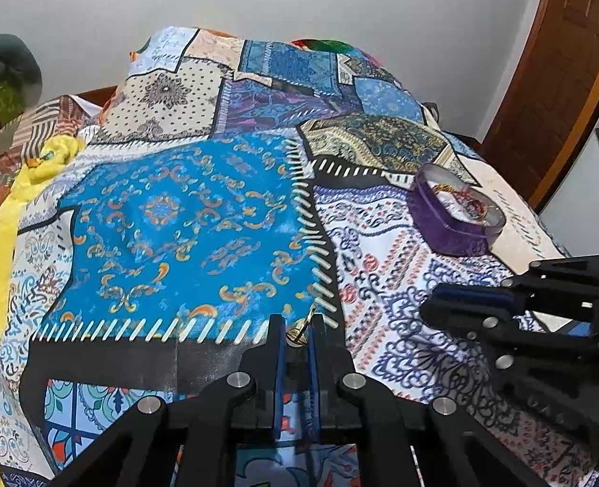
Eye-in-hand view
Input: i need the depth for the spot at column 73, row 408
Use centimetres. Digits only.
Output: 10.7
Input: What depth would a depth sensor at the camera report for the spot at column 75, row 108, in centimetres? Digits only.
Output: 63.6
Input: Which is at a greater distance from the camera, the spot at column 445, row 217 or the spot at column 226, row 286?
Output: spot at column 445, row 217
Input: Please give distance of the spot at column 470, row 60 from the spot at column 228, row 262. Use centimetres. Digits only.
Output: 215.5
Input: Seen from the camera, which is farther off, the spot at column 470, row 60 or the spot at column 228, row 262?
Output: spot at column 470, row 60
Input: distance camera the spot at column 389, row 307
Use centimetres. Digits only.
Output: 19.4
